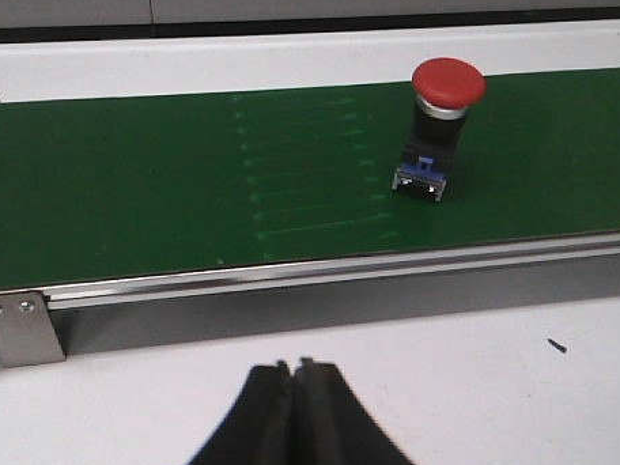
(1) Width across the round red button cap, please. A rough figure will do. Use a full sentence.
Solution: The round red button cap is approximately 4 centimetres in width.
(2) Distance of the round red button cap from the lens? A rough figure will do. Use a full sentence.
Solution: In this image, the depth of the round red button cap is roughly 34 centimetres.
